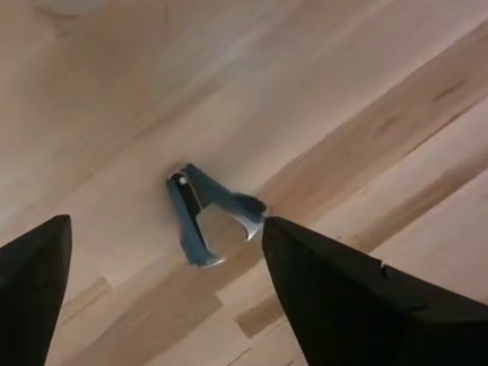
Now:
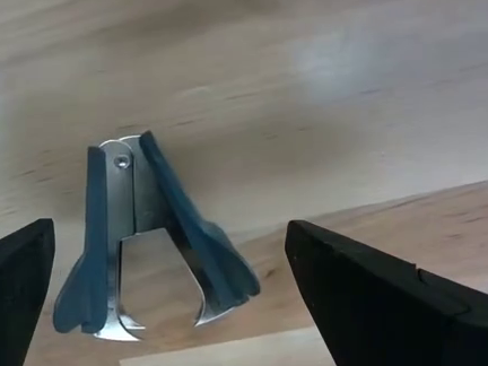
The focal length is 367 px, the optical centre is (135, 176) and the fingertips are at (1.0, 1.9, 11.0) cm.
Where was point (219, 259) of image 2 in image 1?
[245, 205]
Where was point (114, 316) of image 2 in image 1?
[209, 258]
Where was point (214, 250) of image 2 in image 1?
[241, 202]
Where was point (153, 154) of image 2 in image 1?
[194, 173]
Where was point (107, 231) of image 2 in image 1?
[189, 215]
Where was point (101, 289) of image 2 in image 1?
[198, 245]
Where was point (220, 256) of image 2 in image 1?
[246, 204]
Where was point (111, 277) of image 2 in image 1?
[199, 238]
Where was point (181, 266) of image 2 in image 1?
[232, 216]
